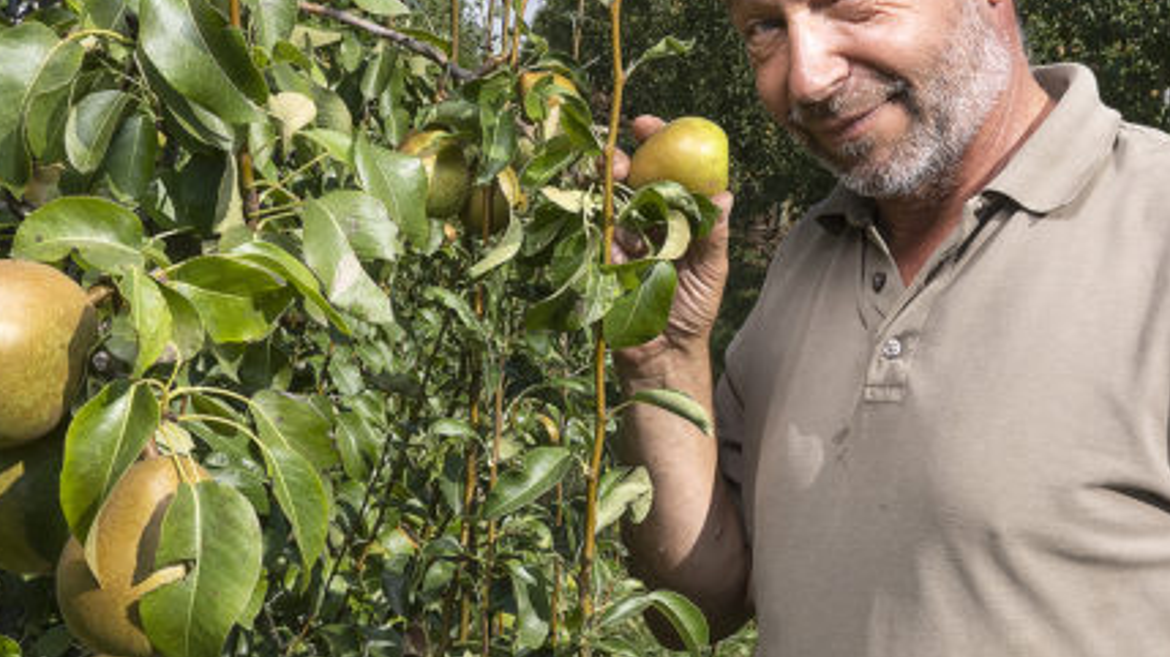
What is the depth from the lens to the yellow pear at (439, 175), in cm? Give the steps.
Edges: (421, 131), (458, 217)
Physical span parallel to the image plane ≈ 8.8 cm
Span in pixels = sqrt((458 - 421)^2 + (217 - 131)^2) = 94 px
Focal length ≈ 1490 px
Distance = focal length * physical span / span in pixels = 1490 * 8.8 / 94 = 139.5 cm
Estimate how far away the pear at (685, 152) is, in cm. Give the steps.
Edges: (629, 160), (732, 160)
Physical span parallel to the image plane ≈ 10.3 cm
Span in pixels = 732 - 629 = 103 px
Distance = focal length * physical span / span in pixels = 1490 * 10.3 / 103 = 149.0 cm
